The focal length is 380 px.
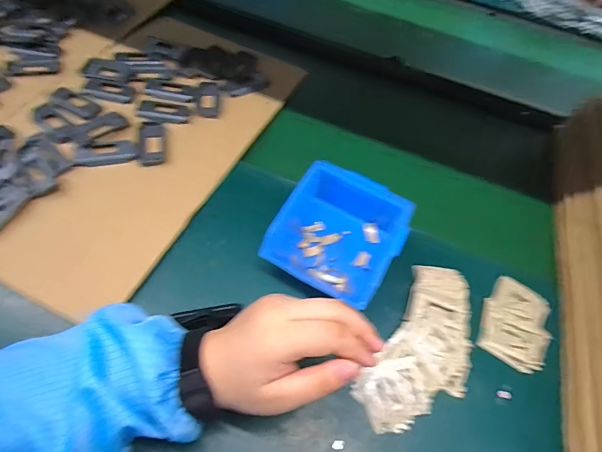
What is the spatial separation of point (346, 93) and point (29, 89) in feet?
1.648

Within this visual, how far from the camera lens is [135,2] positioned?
2.031 ft

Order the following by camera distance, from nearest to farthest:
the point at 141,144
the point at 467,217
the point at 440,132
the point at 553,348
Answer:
1. the point at 553,348
2. the point at 141,144
3. the point at 467,217
4. the point at 440,132

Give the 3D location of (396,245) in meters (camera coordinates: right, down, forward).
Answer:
(0.098, 0.020, 0.392)

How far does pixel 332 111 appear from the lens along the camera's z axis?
70.8 centimetres

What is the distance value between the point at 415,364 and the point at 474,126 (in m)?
0.520

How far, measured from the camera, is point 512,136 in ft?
2.310

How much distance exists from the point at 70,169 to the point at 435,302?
0.452 meters

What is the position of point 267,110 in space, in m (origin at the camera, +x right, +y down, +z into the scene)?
(-0.049, -0.171, 0.559)

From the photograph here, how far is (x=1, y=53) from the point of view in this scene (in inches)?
19.61

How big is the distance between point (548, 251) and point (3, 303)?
651mm

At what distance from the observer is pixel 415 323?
0.404 m

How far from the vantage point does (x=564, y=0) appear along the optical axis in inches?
34.38

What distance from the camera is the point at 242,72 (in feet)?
1.930

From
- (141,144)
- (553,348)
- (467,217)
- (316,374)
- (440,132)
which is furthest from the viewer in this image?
(440,132)

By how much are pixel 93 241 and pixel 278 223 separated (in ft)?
0.770

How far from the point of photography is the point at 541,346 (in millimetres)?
415

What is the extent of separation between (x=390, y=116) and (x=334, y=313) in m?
0.561

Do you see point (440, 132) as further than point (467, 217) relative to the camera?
Yes

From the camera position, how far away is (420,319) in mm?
406

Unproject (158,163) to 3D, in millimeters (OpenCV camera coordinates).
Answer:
(-181, -80, 473)

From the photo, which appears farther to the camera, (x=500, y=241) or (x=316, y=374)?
(x=500, y=241)

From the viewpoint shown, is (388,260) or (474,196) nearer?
(388,260)
